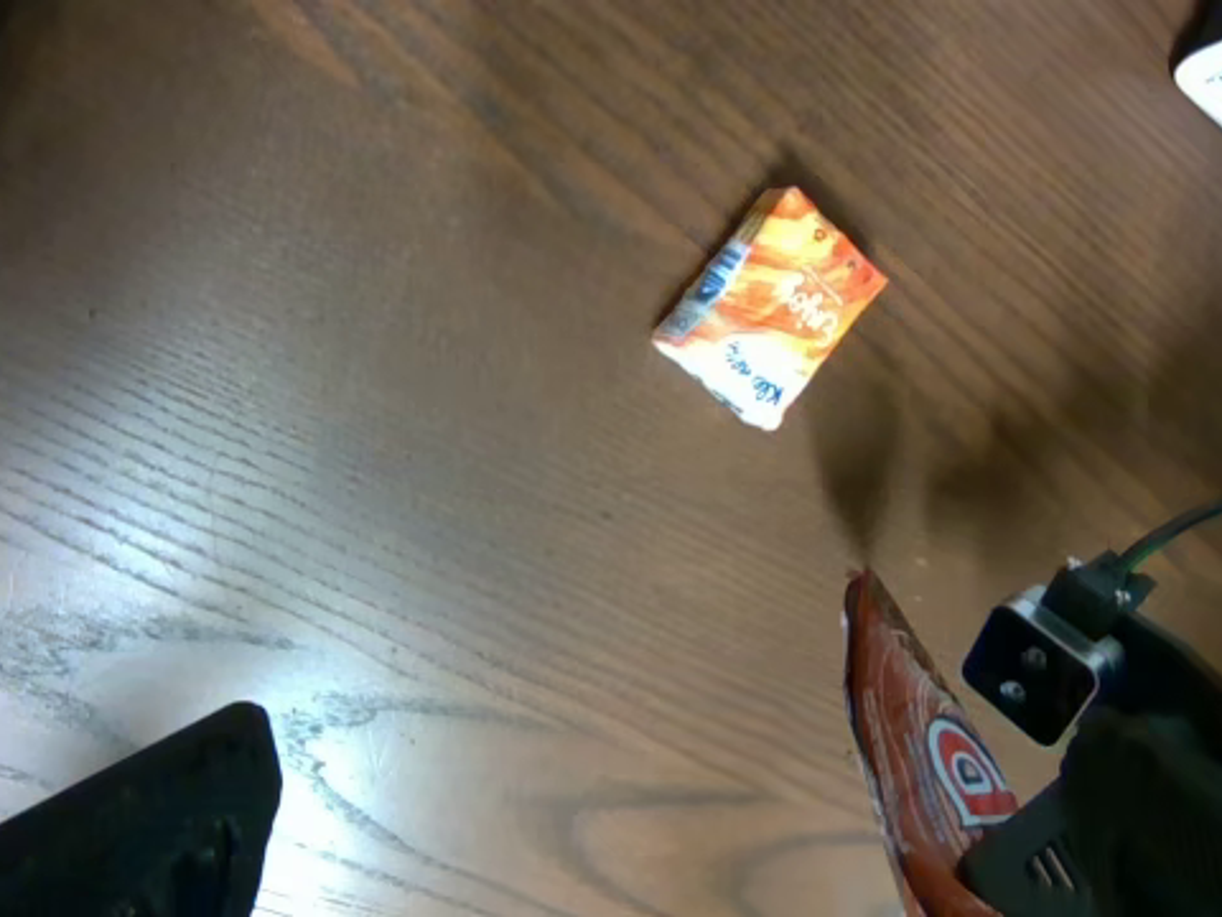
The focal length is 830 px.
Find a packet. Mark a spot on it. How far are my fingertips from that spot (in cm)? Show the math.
Where the fingertips would meet: at (657, 753), depth: about 9.5 cm
Packet: at (752, 329), depth: about 29.3 cm
Forward = object depth - fingertip depth = 29.3 - 9.5 = 19.8 cm
Right of the fingertips: about 3.1 cm
Down from the fingertips: about -8.0 cm
Total distance = sqrt(forward^2 + right^2 + down^2) = sqrt(19.8^2 + 3.1^2 + (-8.0)^2) = 21.6 cm
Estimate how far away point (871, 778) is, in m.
0.233
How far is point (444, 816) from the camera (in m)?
0.331
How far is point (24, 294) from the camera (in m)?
0.247
